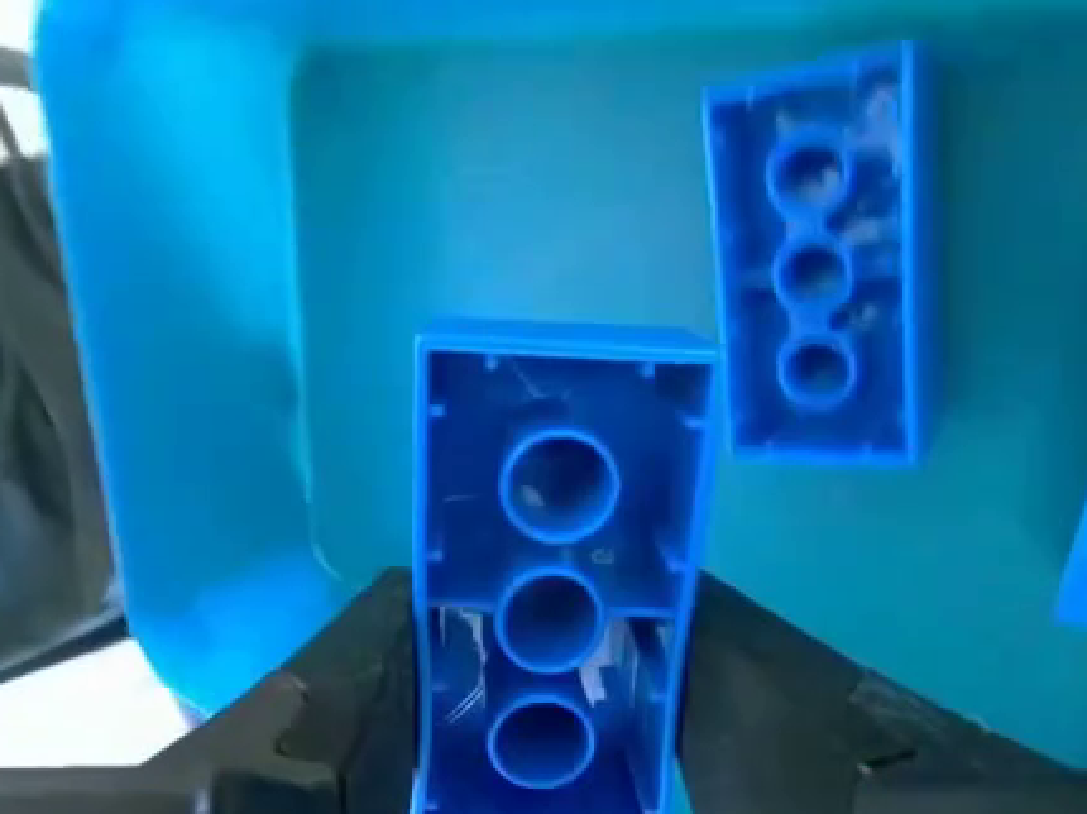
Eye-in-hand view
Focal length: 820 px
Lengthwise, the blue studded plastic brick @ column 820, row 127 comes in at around 6 cm.
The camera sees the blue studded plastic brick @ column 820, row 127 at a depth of 13 cm.
